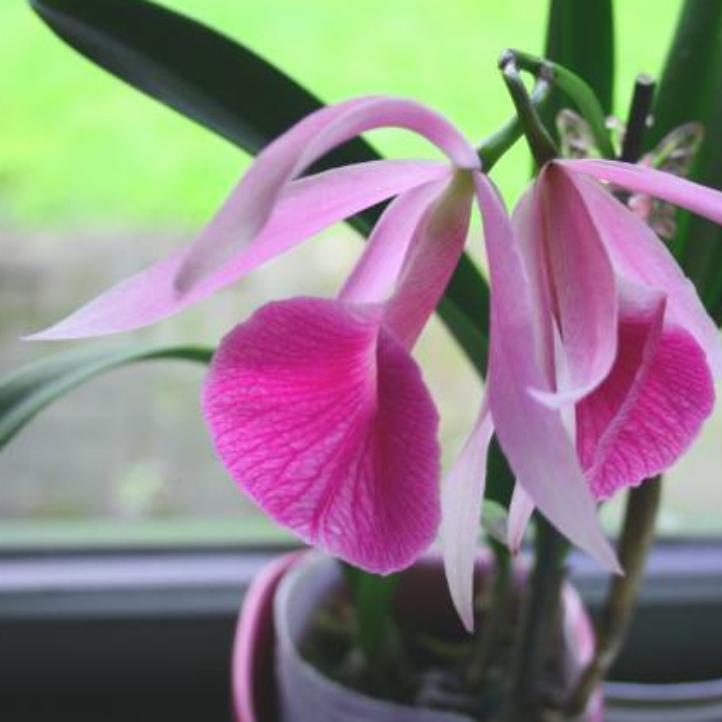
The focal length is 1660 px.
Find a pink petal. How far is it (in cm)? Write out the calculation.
Pixel: (273, 240)
Edges: (28, 337), (443, 164)
Span in the image = sqrt((443 - 28)^2 + (337 - 164)^2) = 450 px
True span ≈ 8.6 cm
Distance = focal length * true span / span in the image = 1660 * 8.6 / 450 = 31.7 cm
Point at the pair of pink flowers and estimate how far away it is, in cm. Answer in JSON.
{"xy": [358, 367], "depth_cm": 31.1}
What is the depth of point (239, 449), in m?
0.311
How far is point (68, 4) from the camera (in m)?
0.350
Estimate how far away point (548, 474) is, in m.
0.304
